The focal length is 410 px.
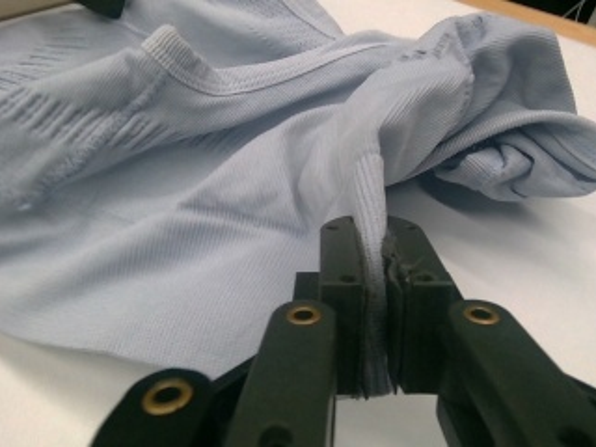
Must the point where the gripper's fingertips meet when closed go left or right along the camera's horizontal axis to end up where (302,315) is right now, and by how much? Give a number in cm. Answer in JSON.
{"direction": "left", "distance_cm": 1.8}

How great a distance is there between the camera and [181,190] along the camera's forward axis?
198 millimetres

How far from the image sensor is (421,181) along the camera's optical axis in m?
0.21

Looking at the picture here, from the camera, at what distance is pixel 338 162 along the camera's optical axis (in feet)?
0.51

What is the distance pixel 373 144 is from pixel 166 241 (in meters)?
0.10

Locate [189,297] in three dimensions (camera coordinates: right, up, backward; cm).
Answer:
(-4.1, -2.8, -16.0)

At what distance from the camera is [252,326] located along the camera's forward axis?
14.8 cm

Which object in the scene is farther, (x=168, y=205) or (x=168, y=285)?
(x=168, y=205)

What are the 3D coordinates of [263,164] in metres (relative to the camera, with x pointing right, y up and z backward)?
(-0.015, 0.026, -0.182)

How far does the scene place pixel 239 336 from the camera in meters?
0.14

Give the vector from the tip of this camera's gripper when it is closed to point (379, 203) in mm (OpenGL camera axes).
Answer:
(4, 12, -1)

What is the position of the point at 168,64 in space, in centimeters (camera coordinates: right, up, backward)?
(-5.8, 7.2, -18.8)

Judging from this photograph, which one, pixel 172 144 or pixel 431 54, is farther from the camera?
pixel 172 144

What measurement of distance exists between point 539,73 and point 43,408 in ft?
0.75

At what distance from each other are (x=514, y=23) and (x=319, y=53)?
91 millimetres

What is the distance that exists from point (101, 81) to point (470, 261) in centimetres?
18.7

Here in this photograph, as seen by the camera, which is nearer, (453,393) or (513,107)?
(453,393)

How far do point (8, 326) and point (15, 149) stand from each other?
0.08 meters

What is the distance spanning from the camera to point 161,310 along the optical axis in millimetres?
154

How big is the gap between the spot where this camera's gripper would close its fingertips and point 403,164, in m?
0.07

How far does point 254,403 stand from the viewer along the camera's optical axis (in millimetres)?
52

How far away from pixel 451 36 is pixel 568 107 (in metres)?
0.06

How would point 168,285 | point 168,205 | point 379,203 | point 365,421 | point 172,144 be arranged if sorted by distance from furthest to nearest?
point 172,144 > point 168,205 > point 168,285 > point 365,421 > point 379,203

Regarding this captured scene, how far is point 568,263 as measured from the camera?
0.18 meters

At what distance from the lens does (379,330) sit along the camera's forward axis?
0.09 m

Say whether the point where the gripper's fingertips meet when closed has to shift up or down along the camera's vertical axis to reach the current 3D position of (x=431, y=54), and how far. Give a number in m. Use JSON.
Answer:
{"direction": "up", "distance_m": 0.078}

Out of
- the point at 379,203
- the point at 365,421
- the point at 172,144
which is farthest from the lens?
the point at 172,144
